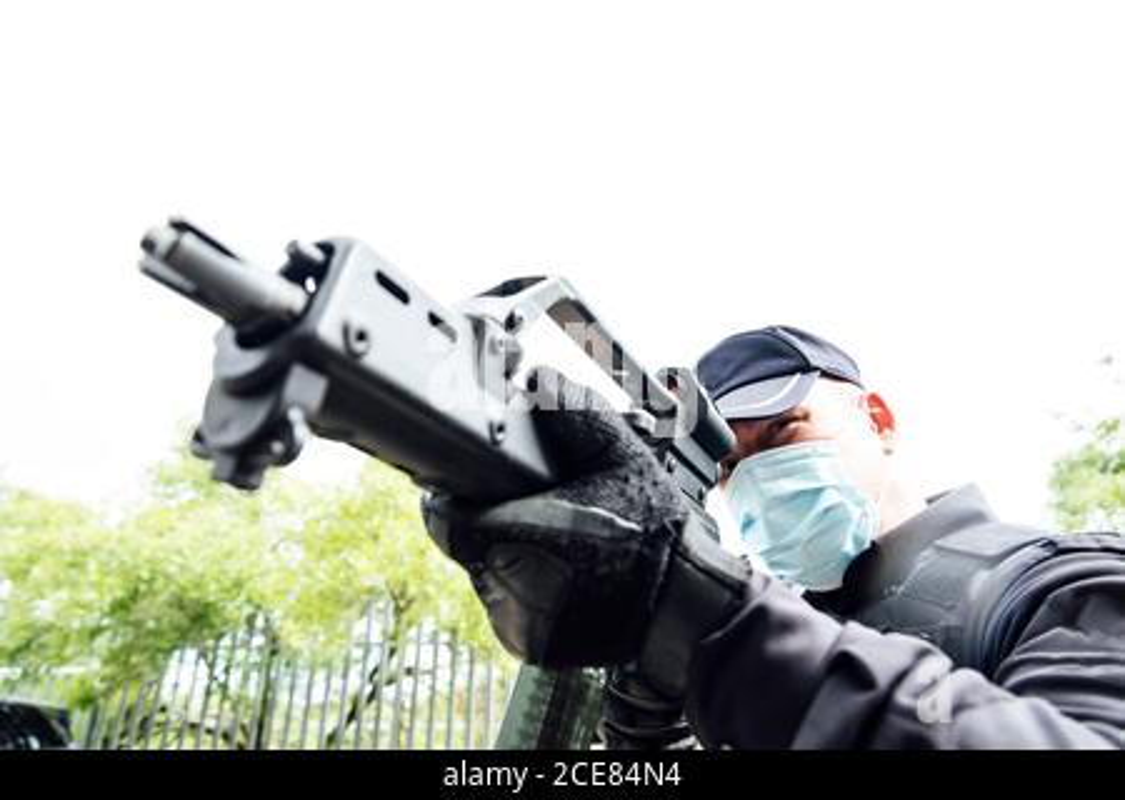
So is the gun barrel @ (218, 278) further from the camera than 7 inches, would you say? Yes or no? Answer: Yes.
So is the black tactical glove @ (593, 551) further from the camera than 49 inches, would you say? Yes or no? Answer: No.
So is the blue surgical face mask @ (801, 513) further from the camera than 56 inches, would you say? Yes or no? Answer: No.
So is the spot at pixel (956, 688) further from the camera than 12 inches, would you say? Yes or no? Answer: Yes.
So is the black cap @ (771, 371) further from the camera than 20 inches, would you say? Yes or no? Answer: Yes.
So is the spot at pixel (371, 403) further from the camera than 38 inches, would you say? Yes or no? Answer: No.
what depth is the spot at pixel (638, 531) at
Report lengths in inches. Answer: 21.2 inches.
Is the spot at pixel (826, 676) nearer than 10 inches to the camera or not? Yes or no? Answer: No.
